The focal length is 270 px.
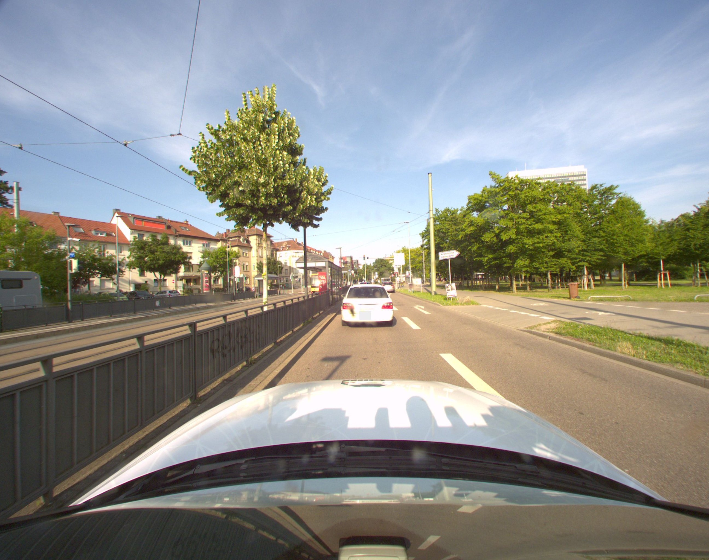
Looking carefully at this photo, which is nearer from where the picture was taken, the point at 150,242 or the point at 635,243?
the point at 635,243

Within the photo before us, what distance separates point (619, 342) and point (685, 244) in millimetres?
27179

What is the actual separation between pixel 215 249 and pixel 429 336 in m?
67.0

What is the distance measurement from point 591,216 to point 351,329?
2823cm

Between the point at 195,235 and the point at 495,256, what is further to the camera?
the point at 195,235

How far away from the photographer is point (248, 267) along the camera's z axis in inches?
2898

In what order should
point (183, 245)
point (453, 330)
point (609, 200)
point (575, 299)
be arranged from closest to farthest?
point (453, 330)
point (575, 299)
point (609, 200)
point (183, 245)

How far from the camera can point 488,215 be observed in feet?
66.2

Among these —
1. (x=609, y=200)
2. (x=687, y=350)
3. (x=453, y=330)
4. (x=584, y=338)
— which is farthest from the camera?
(x=609, y=200)

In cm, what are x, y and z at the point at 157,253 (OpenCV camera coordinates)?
(-3258, -393, 4274)

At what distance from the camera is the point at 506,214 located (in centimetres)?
2268

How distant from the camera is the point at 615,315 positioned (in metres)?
9.02

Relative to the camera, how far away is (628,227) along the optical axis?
20.7 m

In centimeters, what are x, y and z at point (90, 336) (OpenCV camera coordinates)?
(-1012, 215, 997)

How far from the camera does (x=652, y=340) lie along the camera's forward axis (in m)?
5.83

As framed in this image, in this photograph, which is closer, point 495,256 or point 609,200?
point 495,256

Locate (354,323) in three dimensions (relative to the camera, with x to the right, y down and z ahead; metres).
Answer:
(-0.18, 1.65, 9.85)

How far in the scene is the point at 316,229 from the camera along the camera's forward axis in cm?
774

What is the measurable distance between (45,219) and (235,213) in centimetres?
5927

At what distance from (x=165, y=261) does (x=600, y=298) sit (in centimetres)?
5306

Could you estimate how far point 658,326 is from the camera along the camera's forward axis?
7.15 meters

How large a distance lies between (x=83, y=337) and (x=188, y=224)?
204ft

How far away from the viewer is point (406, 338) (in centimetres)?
713
